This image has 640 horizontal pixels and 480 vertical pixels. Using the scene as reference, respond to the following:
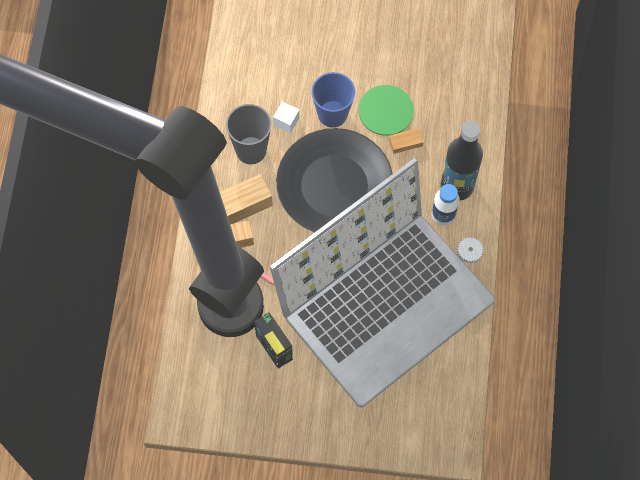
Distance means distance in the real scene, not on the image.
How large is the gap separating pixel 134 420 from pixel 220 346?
0.847 meters

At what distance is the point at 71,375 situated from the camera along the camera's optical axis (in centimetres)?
289.8

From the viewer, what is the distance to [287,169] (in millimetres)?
2534

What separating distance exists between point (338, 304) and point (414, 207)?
0.695ft

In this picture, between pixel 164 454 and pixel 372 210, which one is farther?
pixel 164 454

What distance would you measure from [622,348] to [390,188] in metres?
0.499

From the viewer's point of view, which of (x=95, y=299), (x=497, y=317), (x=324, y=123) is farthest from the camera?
(x=497, y=317)

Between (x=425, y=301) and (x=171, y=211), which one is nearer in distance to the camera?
(x=425, y=301)

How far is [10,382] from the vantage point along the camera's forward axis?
2391 millimetres

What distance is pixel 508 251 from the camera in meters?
3.363

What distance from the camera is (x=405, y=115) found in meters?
2.587

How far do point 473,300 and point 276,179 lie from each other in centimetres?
40.4

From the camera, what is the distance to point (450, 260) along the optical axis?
2479 mm

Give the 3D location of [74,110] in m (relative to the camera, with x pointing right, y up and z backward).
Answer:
(-0.333, 0.176, -1.946)

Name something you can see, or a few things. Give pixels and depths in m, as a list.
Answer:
- bottle (463, 160): 2.389 m

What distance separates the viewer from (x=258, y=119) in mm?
2510

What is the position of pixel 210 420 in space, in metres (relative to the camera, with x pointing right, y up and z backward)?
(-0.182, -0.300, -2.387)

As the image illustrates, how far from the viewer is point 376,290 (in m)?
2.459
